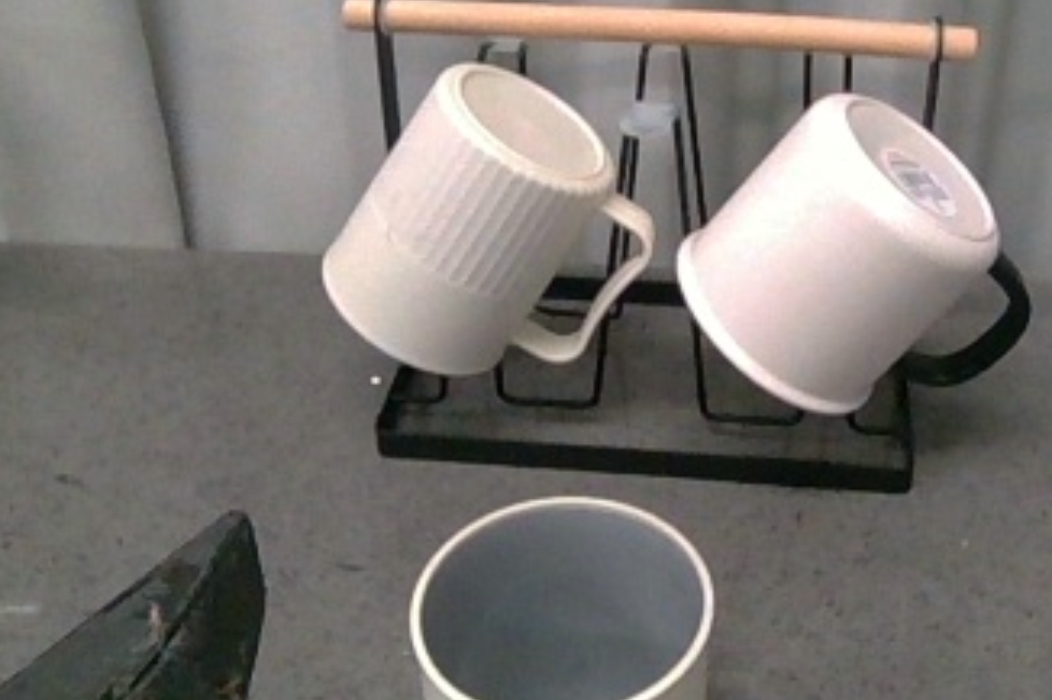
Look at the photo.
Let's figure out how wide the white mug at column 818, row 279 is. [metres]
0.113 m.

